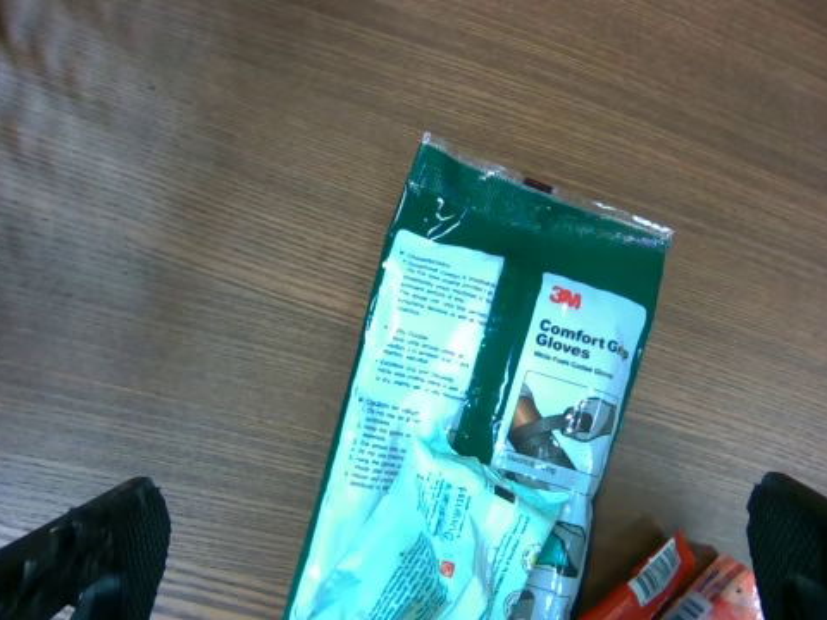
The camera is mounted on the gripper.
**Question:** Am I to the right of the red packet near (655, 574), meaning I should slide left? Answer yes or no.
**Answer:** No

**Question:** find the forward offset of the red packet near (655, 574) from the fingertips along the gripper's axis
Measure in centimetres.
**Answer:** 10.8 cm ahead.

**Question:** Would you say the end effector should go up or down, in its camera view, to point directly at the red packet near (655, 574)?
**Answer:** Down, in its own frame.

